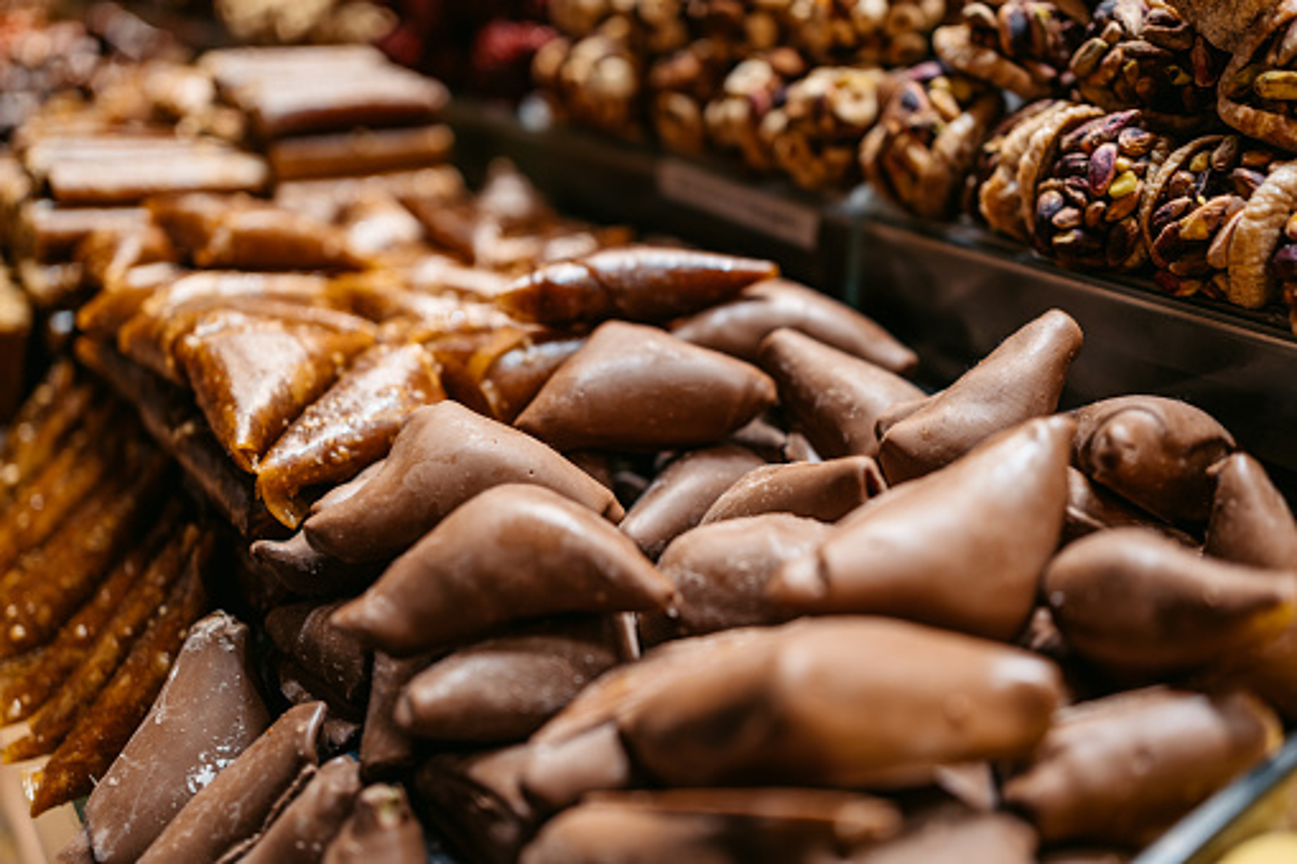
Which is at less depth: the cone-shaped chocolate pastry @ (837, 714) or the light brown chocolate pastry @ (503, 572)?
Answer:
The cone-shaped chocolate pastry.
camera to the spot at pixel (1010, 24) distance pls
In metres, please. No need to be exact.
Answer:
0.42 metres.
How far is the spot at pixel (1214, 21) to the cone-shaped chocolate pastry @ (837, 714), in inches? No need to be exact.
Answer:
8 inches.
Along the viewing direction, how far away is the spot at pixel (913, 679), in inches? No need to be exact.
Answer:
10 inches.
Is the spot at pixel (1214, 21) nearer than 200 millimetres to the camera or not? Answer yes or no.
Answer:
No.
